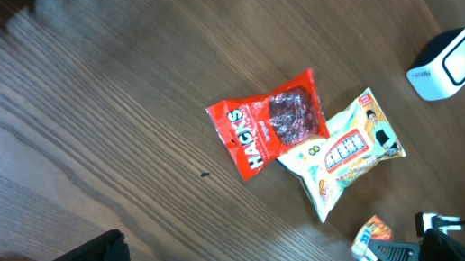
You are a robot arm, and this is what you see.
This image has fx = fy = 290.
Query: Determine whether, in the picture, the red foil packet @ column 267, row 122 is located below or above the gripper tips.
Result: above
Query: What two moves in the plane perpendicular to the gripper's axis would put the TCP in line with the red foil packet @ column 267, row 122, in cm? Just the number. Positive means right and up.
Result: -1.1, -8.4
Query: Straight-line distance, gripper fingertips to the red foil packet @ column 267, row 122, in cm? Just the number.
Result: 32.0
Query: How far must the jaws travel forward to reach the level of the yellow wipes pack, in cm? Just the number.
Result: 33.7
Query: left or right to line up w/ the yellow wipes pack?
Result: right
